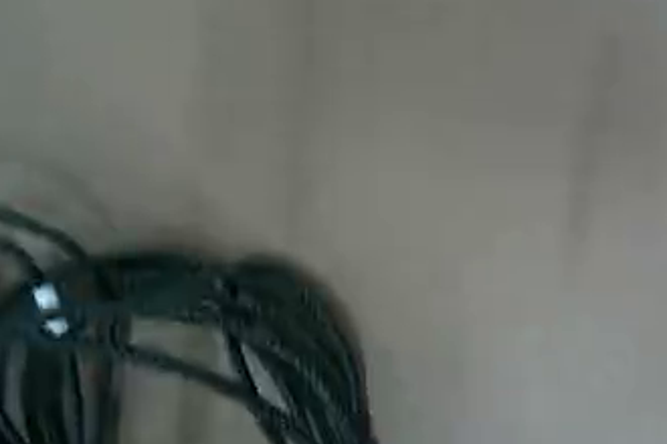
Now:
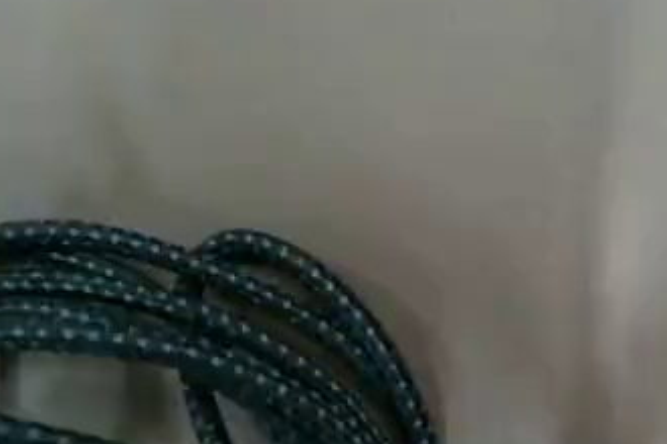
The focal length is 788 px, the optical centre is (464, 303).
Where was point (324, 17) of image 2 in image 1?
[310, 138]
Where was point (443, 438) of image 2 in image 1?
[363, 378]
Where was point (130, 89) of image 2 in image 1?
[202, 169]
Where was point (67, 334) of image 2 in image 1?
[169, 304]
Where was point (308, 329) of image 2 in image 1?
[293, 307]
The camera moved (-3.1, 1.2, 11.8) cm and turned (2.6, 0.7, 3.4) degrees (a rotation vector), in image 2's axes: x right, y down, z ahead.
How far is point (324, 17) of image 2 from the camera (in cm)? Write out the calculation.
Match in image 1: (310, 138)
Lens distortion: small
With the camera's turn undone = (310, 138) rotated by (-2.6, -0.7, -3.4) degrees = (293, 184)
Disparity in y = 184 - 17 = 167 px
Pixels from centre = 184 - 303 = -119 px
Depth = (focal length * move down - pixels from centre * move ahead) / disparity = (788 * 1.2 - (-119) * 11.8) / 167 = (945.6 - (-1404.2)) / 167 = 2349.8 / 167 = 14.1 cm
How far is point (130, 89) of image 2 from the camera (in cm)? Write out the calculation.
Match in image 1: (202, 169)
Lens distortion: small
With the camera's turn undone = (202, 169) rotated by (-2.6, -0.7, -3.4) degrees = (187, 221)
Disparity in y = 221 - 89 = 132 px
Pixels from centre = 221 - 303 = -82 px
Depth = (focal length * move down - pixels from centre * move ahead) / disparity = (788 * 1.2 - (-82) * 11.8) / 132 = (945.6 - (-967.6)) / 132 = 1913.2 / 132 = 14.5 cm
